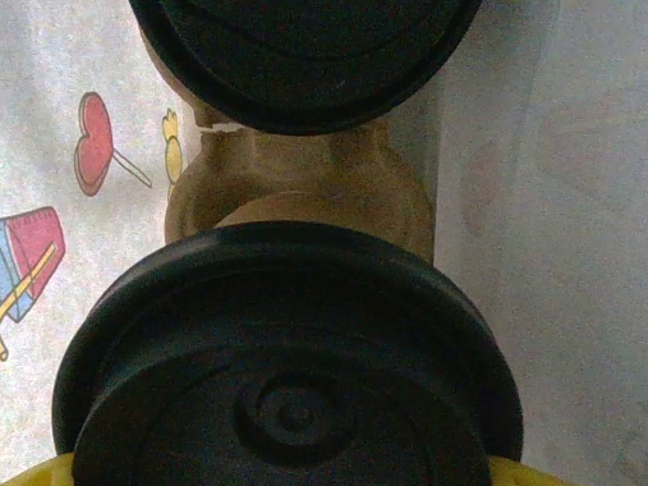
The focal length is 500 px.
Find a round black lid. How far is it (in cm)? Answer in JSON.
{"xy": [284, 400], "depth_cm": 7.3}
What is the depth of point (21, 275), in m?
0.114
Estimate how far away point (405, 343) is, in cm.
7.5
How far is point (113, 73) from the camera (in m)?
0.157
